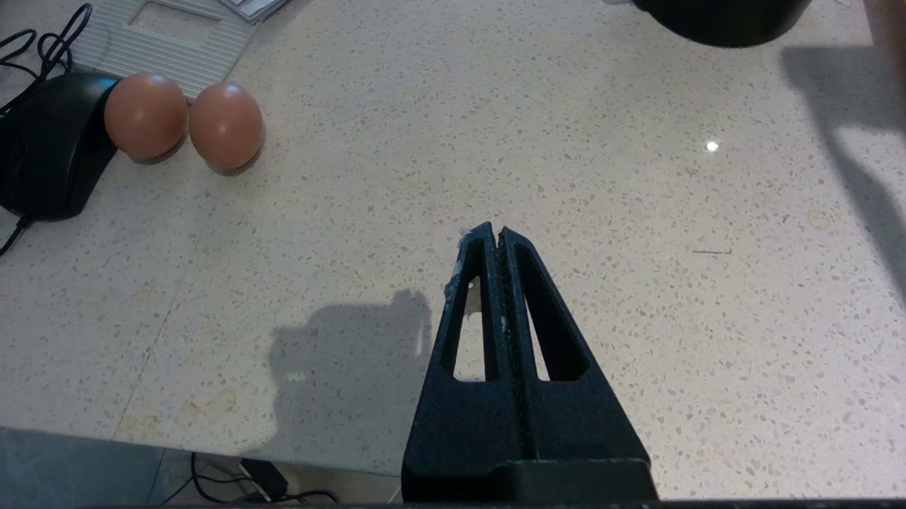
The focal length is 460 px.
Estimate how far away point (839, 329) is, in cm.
27.7
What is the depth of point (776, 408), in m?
0.262
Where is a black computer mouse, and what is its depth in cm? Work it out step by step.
Position in the image: (58, 149)
Edges: (54, 220), (60, 75)
Span in the image = sqrt((60 - 54)^2 + (220 - 75)^2) = 145 px
Real span: about 10.2 cm
Depth = focal length * real span / span in the image = 460 * 10.2 / 145 = 32.4 cm
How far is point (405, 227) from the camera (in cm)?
30.4
